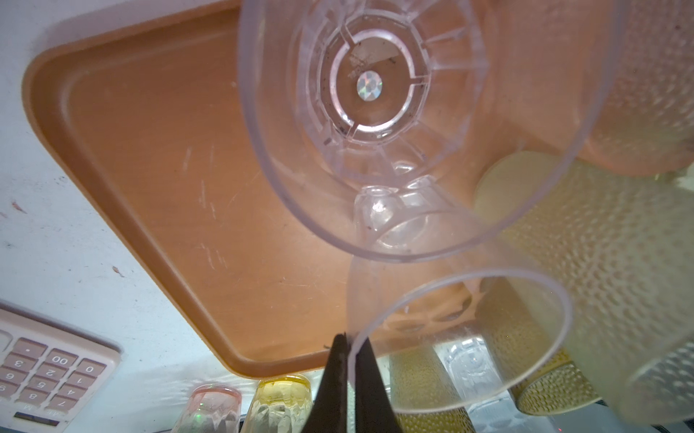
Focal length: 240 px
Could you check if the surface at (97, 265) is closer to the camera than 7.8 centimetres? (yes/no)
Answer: no
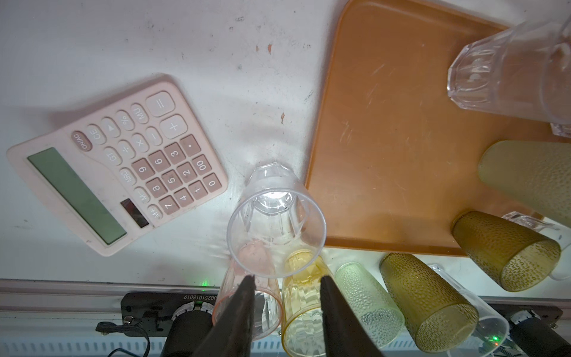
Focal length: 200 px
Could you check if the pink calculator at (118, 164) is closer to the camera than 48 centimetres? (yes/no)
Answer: yes
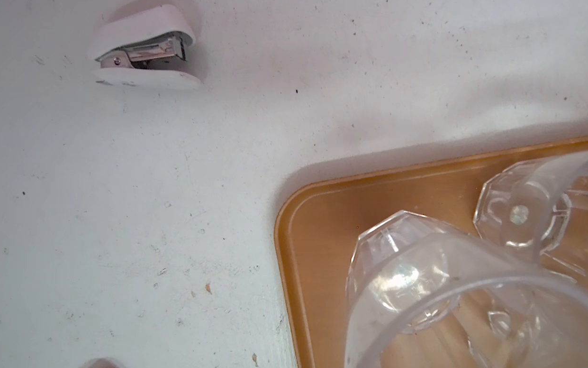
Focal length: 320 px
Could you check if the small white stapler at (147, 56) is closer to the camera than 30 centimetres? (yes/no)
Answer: yes
